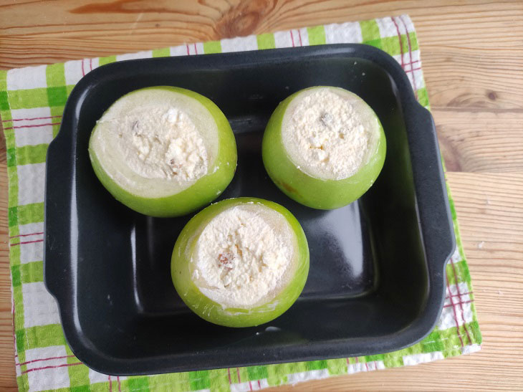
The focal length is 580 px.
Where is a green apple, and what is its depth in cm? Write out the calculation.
Position in the image: (163, 150)
Edges: (89, 143), (235, 158)
Span in pixels = sqrt((235 - 89)^2 + (158 - 143)^2) = 147 px
Physical span ≈ 8.3 cm
Distance = focal length * physical span / span in pixels = 580 * 8.3 / 147 = 32.7 cm
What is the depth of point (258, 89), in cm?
36.8
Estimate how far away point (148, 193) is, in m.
0.329
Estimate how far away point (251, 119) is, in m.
0.391
